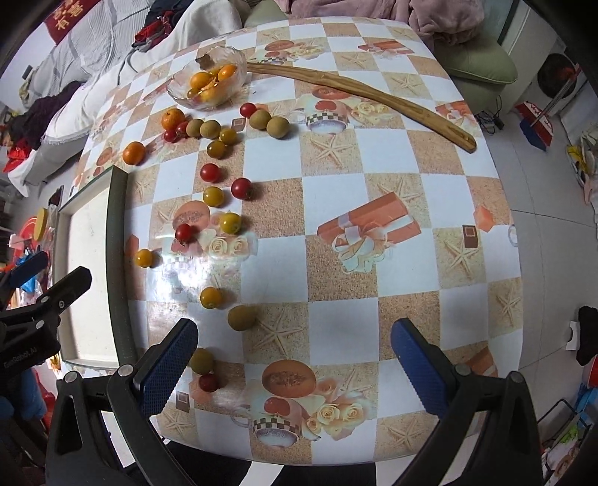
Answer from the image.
How far does the camera sit from the red tomato seen at <208, 382>? Answer: Somewhere near 19.4 cm.
So how far away from us is the checked table seen at <373, 239> in this picture? Answer: It's about 21.2 cm away.
Estimate how far from the lens the round green fruit seen at <202, 360> is. Answer: Depth: 19.7 cm.
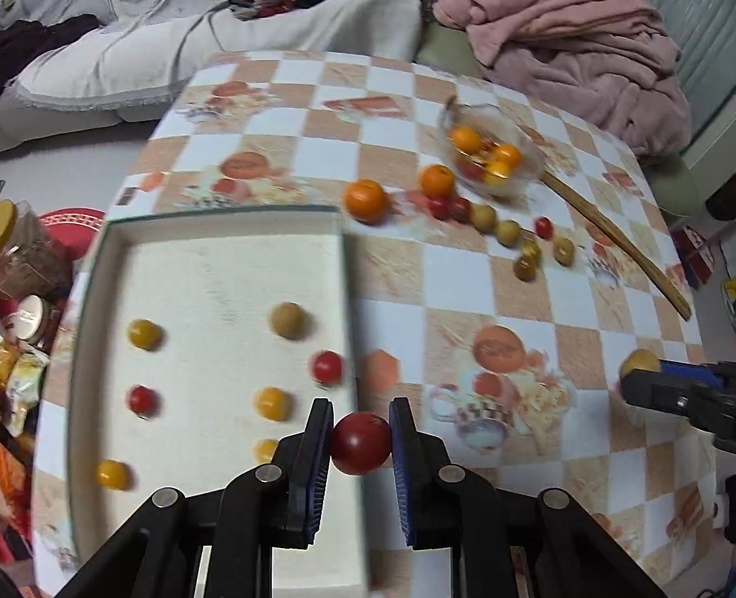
How far does the camera sit from the red cherry tomato seen at <361, 443>? Answer: Somewhere near 10.4 cm.
So how far away from us is the white tray seen at <225, 274> in this picture? Answer: It's about 25.9 cm away.
Estimate how far from the lens the spot at <113, 131> is. Answer: Depth: 104.4 cm.
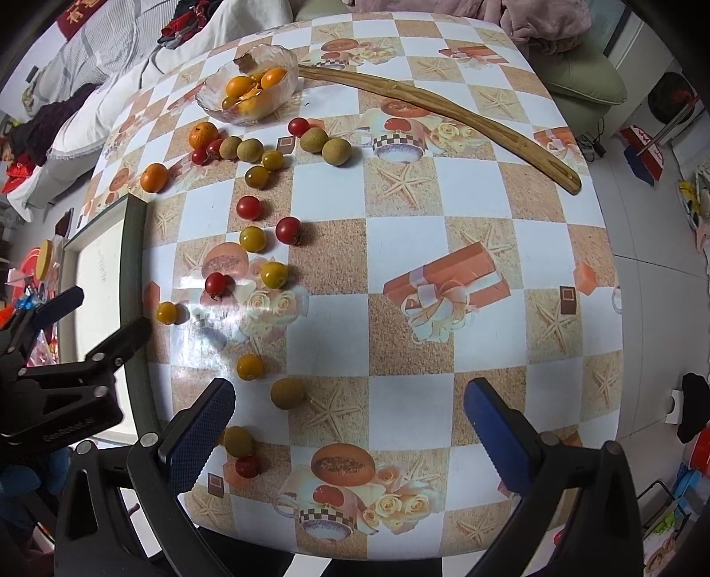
How far does the camera sit from the spot at <483, 169>? Answer: Somewhere near 21.1 cm.
So how far away from us is the spot at <318, 318> in this picture? Answer: It's about 21.4 cm away.
Estimate how far from the lens the longan seen at <287, 393> is. Answer: Depth: 19.2 cm.
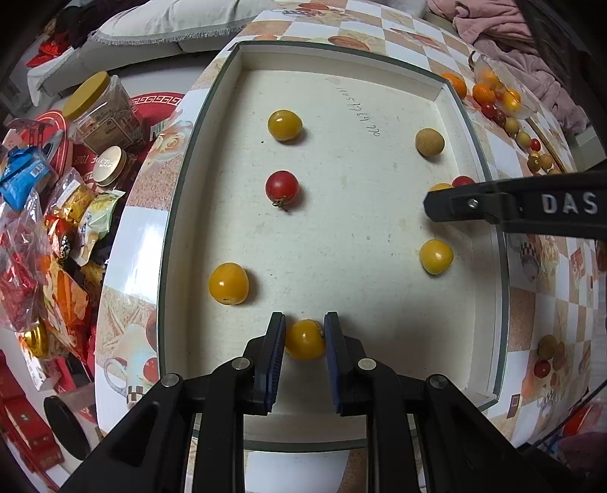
How far does the camera sit from the spot at <204, 106>? Answer: Somewhere near 11.8 cm.
So how far away from us is the yellow tomato seen at <304, 340> in this picture? Answer: It's about 11.1 cm away.
Estimate how far from the lens the white tray seen at <360, 99> is. Answer: Depth: 16.7 cm.
